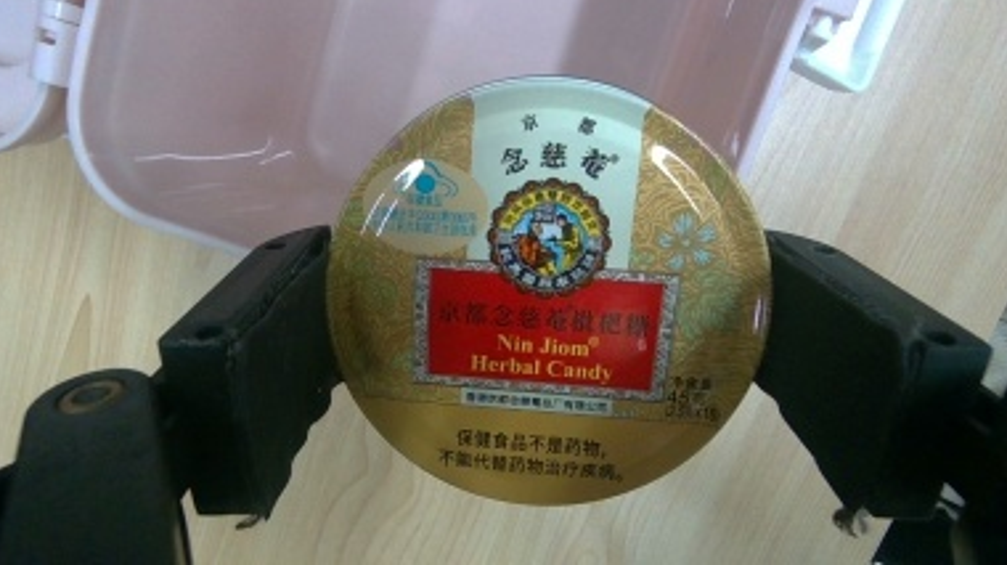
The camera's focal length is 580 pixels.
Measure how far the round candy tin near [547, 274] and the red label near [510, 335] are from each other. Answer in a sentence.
Measured in 3D, the distance from the round candy tin near [547, 274] to the red label near [510, 335] is 1.1 centimetres.
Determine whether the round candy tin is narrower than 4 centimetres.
no
